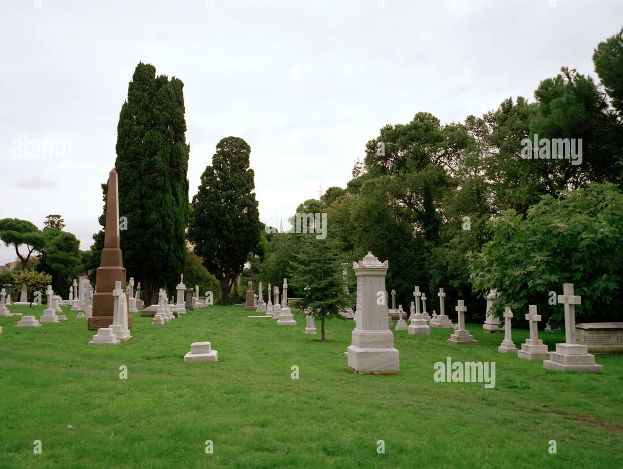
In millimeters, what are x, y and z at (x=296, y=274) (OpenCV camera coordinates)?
(-545, 1445, 15791)

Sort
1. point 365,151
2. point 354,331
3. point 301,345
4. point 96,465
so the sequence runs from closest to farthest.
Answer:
1. point 96,465
2. point 354,331
3. point 301,345
4. point 365,151

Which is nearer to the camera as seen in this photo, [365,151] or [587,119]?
[587,119]

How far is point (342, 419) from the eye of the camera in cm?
603

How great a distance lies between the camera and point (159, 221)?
3016cm

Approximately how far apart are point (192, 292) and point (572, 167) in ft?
84.0

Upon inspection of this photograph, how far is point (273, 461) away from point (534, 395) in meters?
5.87

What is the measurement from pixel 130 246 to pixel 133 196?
3.43 metres

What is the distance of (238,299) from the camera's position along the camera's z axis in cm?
4358

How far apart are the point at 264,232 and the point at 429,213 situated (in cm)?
2633

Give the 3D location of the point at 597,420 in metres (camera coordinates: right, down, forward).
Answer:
(4.27, 2.78, 6.64)

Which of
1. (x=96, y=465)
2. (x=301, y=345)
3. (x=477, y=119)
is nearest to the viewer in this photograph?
(x=96, y=465)

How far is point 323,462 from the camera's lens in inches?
175

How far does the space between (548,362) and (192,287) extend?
37.0 metres

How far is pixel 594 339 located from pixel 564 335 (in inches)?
187

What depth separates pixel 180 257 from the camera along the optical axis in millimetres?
32744

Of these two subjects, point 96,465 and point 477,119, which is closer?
point 96,465

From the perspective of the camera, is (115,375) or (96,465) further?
(115,375)

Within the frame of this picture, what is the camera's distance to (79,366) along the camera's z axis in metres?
9.66

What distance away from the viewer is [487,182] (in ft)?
77.5

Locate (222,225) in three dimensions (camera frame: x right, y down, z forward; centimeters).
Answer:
(-797, -75, 3901)

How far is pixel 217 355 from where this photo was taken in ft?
35.7

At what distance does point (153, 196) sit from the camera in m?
30.3
